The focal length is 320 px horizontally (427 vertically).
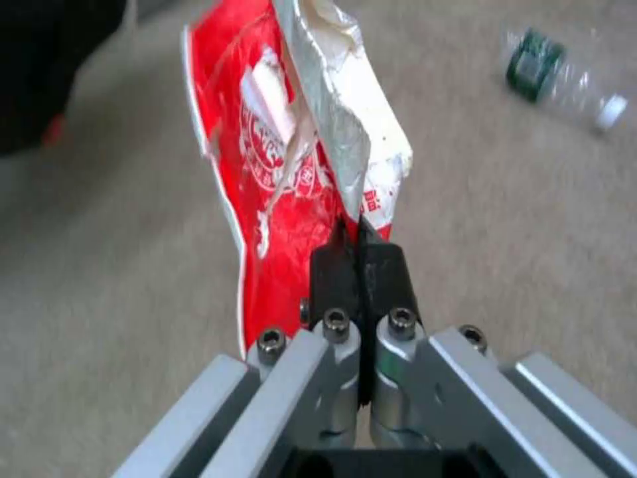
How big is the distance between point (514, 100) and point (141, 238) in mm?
496

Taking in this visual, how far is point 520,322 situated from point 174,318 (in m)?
0.320

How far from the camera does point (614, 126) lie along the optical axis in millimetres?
418

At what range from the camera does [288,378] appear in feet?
0.240

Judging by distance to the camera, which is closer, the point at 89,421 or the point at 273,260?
the point at 273,260

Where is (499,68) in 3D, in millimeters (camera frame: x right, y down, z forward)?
(269, -194, 485)

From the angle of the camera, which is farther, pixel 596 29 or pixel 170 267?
pixel 596 29

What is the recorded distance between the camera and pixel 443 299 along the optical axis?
30.9 centimetres

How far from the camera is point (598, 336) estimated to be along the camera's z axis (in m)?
0.288

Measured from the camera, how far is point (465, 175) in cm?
38.3

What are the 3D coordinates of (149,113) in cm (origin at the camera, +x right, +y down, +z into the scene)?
(-23.9, -13.4, 45.2)

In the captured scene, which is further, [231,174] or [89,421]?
[89,421]

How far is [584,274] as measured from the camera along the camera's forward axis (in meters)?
0.318

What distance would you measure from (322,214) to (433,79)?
1.353 ft

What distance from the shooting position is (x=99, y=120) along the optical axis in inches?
17.61

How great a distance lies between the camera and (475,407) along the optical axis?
67mm

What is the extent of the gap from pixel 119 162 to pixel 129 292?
156 mm

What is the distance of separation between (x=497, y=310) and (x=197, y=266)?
0.293 m

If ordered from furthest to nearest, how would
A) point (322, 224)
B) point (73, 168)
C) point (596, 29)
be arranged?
point (596, 29), point (73, 168), point (322, 224)

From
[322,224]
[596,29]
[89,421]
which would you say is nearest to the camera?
[322,224]

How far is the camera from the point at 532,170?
15.12 inches

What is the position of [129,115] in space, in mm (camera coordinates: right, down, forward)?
(-267, -131, 450)

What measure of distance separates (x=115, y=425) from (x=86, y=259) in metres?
0.146
